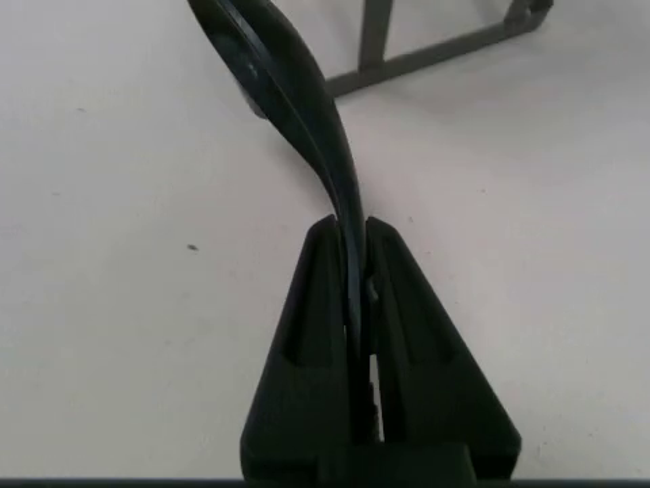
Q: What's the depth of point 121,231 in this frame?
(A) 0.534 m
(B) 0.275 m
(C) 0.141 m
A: C
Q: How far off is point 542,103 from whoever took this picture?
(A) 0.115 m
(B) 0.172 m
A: B
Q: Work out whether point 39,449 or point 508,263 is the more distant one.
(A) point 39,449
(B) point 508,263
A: B
